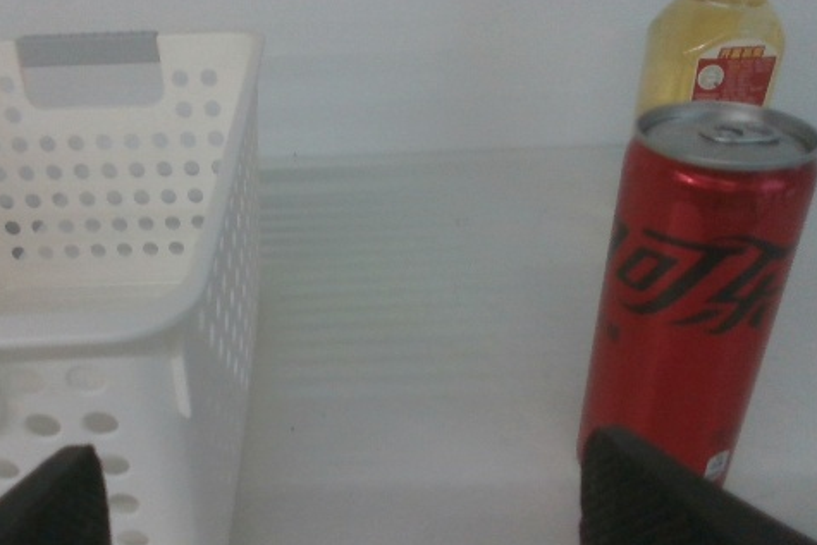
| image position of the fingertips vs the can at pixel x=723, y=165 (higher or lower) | Lower |
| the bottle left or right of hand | Right |
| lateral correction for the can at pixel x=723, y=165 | Right |
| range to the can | 224 millimetres |
